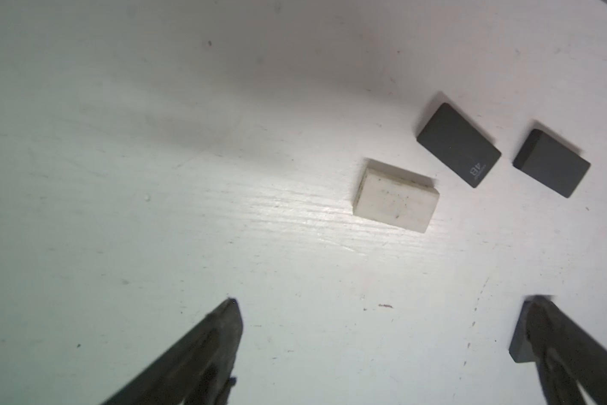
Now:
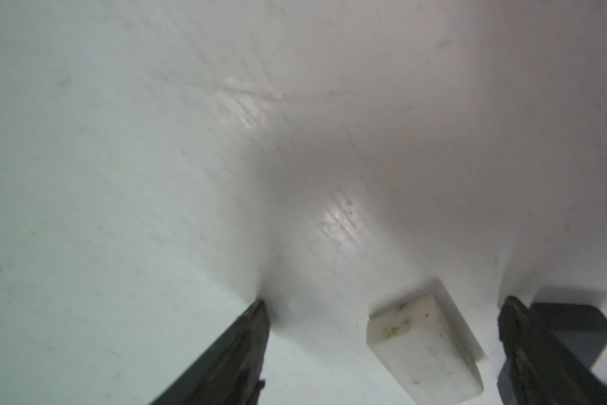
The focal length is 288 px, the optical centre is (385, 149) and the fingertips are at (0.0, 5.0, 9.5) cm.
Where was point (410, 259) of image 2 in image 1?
[339, 159]
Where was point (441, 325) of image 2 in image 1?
[376, 175]
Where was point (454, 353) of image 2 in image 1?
[397, 184]
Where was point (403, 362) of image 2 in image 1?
[378, 209]
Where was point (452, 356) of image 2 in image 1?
[398, 186]
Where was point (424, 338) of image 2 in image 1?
[373, 187]
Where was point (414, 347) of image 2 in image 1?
[374, 196]
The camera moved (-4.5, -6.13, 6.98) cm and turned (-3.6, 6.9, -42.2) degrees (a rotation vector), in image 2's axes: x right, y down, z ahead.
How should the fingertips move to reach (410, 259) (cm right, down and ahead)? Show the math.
Match in image 1: (339, 159)
Lens distortion: small
Corrected for the turn = (339, 159) rotated by (3.6, -6.9, 42.2) degrees = (317, 96)
Disparity in y = 96 - 259 = -163 px
Pixels from centre = 96 - 149 = -53 px
Depth = (focal length × move down - pixels from centre × move ahead) / disparity = (288 × (-6.13) - (-53) × 6.98) / (-163) = (-1765.44 - (-369.94)) / (-163) = -1395.5 / (-163) = 8.6 cm
Right of the camera ≈ 0.7 cm
Down from the camera ≈ 3.1 cm
Offset = (right, down, depth) - fingertips = (0.7, 3.1, 8.6) - (0.0, 5.0, 9.5) = (0.7, -1.9, -0.9) cm
Between the fingers? no
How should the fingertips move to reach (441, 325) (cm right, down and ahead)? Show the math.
Match in image 1: (376, 175)
Lens distortion: small
Corrected for the turn = (376, 175) rotated by (3.6, -6.9, 42.2) degrees = (335, 133)
Disparity in y = 133 - 325 = -192 px
Pixels from centre = 133 - 149 = -16 px
Depth = (focal length × move down - pixels from centre × move ahead) / disparity = (288 × (-6.13) - (-16) × 6.98) / (-192) = (-1765.44 - (-111.68)) / (-192) = -1653.76 / (-192) = 8.6 cm
Right of the camera ≈ 1.7 cm
Down from the camera ≈ 4.9 cm
Offset = (right, down, depth) - fingertips = (1.7, 4.9, 8.6) - (0.0, 5.0, 9.5) = (1.7, -0.1, -0.9) cm
Between the fingers? yes
